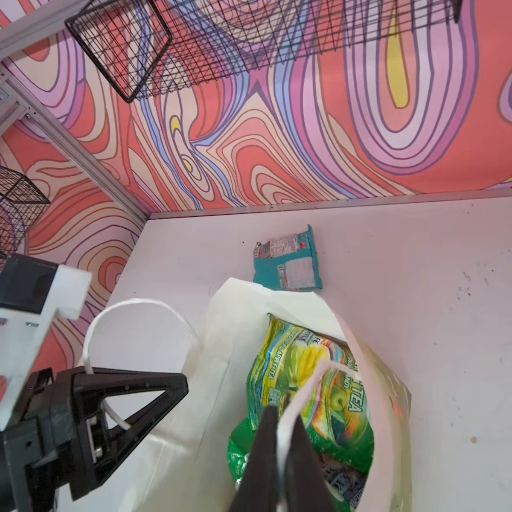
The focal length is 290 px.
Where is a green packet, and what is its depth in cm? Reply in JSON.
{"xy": [333, 417], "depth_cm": 24.7}
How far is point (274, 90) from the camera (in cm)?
51.5
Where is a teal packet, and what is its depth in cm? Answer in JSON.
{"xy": [285, 258], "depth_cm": 58.3}
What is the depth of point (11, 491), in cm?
16.4
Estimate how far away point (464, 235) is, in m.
0.519
